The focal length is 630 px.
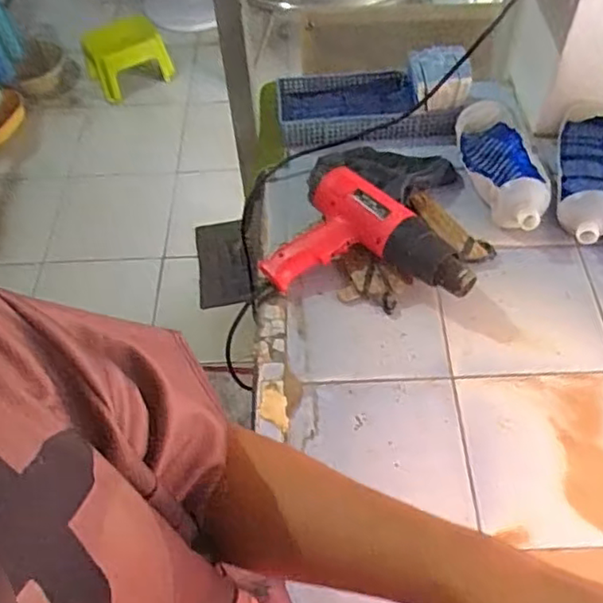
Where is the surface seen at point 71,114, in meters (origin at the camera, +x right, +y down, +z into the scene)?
(-0.829, -0.675, 2.261)

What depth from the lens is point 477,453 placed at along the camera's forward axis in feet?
2.305

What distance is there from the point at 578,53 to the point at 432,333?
1.512ft

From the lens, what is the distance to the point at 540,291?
81.8 cm

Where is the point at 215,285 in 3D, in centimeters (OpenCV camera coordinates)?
(-26.0, -5.0, 190.6)

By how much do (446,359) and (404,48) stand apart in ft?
2.486

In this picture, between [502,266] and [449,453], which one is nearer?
[449,453]

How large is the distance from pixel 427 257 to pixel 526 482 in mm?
286

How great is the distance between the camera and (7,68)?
2.214m

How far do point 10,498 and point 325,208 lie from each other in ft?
2.182

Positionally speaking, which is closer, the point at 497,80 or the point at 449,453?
the point at 449,453

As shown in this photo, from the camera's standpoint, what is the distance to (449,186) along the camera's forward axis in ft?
3.023

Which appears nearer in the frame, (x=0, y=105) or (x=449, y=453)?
(x=449, y=453)

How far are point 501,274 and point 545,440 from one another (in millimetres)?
237

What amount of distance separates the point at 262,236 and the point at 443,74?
360 mm

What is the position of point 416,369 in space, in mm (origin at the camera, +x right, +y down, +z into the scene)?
(140, 83, 764)

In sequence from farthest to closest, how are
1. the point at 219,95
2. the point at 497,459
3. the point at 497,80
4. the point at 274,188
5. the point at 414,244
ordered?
the point at 219,95, the point at 497,80, the point at 274,188, the point at 414,244, the point at 497,459

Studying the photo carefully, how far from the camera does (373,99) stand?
1.021 meters

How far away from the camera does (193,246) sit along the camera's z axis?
7.028 feet

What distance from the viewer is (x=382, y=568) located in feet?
1.077

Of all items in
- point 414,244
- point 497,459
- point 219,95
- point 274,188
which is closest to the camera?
point 497,459

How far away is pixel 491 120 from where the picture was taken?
977 millimetres

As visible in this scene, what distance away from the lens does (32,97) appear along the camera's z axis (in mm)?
2246
